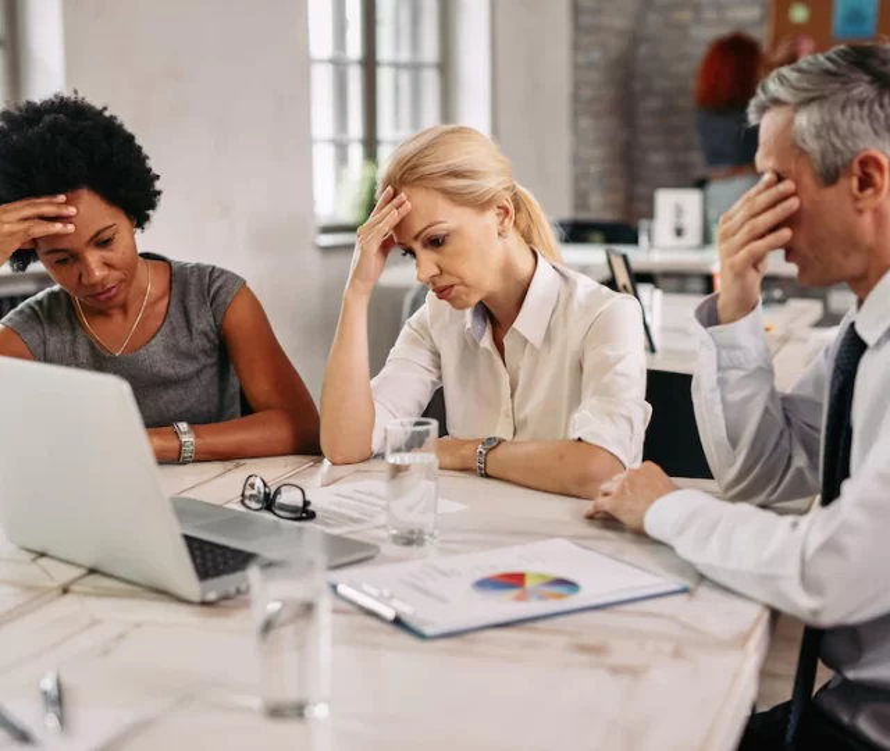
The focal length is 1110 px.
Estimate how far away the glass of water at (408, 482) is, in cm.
135.5
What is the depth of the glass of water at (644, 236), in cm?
496.9
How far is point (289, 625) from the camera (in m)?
0.900
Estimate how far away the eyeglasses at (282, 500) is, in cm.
150.5
